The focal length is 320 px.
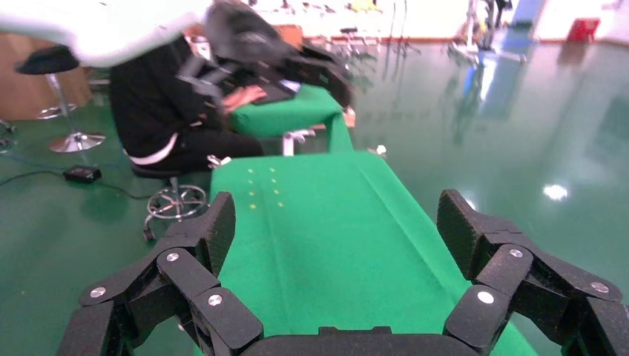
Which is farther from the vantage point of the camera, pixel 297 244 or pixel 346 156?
pixel 346 156

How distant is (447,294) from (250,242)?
41.4 centimetres

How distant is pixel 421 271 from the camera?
2.129 ft

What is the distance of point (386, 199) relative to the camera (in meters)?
0.84

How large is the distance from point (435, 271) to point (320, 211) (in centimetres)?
29.7

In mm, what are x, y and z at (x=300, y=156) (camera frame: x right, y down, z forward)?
(-52, -77, 1009)

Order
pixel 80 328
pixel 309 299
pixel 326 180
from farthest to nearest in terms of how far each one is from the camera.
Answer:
pixel 326 180 → pixel 309 299 → pixel 80 328

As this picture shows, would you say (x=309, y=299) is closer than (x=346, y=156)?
Yes

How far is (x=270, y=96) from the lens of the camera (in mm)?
1469

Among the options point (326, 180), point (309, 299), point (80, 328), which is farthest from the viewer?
point (326, 180)

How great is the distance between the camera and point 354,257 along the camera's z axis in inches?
26.80

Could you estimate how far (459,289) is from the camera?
61.4cm

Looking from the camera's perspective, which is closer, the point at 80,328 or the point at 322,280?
the point at 80,328

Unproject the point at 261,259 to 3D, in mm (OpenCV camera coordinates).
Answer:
(-115, 162, 673)

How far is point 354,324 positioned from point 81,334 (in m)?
0.54

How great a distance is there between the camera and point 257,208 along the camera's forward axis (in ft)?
2.65

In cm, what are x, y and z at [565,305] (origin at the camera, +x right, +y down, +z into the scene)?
(7.1, 3.5, 9.1)

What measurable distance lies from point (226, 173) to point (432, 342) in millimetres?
918

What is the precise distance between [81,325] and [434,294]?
62.3 cm

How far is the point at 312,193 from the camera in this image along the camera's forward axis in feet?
2.82

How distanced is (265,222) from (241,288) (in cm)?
18.7

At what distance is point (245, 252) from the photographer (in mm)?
688

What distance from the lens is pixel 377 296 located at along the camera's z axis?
0.60m
